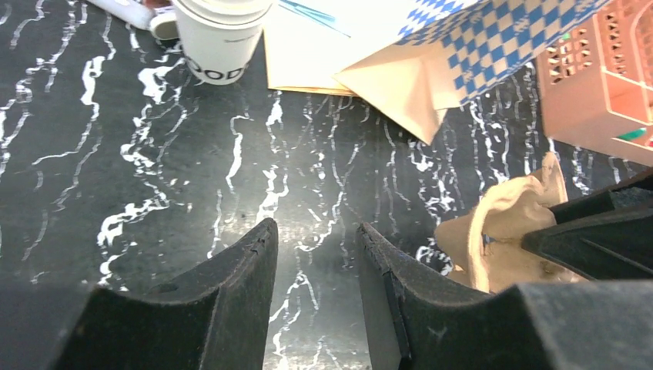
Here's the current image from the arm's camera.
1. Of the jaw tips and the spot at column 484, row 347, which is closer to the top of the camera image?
the jaw tips
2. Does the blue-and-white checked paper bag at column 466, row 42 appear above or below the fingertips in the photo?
above
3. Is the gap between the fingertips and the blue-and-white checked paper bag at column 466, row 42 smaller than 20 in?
yes
